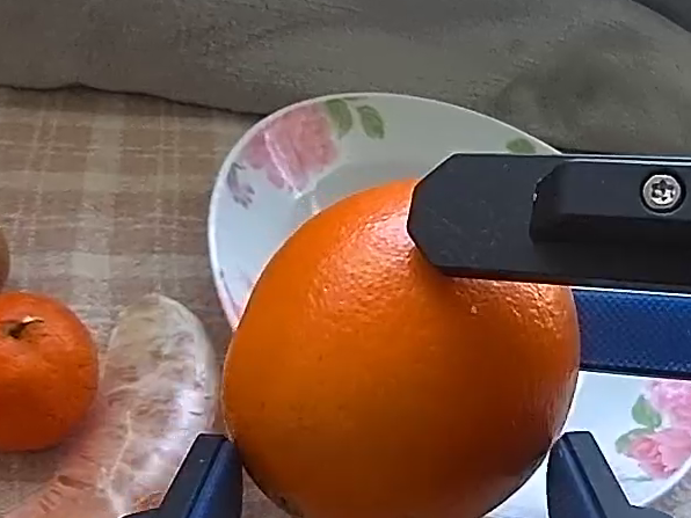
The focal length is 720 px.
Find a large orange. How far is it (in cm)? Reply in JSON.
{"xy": [393, 395], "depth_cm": 10.1}
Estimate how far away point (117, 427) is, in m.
0.16
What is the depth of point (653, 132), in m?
0.37
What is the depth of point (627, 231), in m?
0.09
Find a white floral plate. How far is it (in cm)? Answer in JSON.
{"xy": [308, 155], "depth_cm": 24.7}
